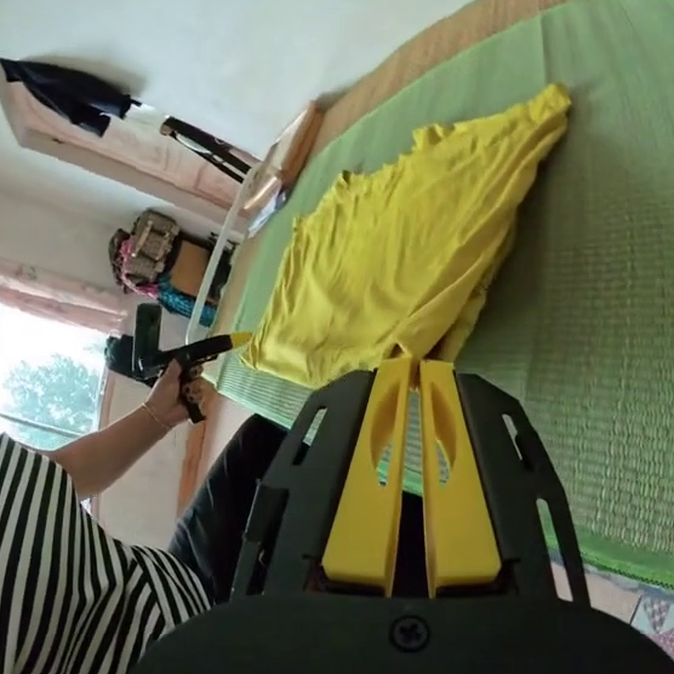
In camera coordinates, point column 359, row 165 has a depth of 70.8 centimeters.
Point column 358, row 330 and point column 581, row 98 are 40.0 centimeters apart.
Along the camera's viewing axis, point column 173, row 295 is 276.5 centimeters out.
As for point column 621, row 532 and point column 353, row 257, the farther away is point column 353, row 257.
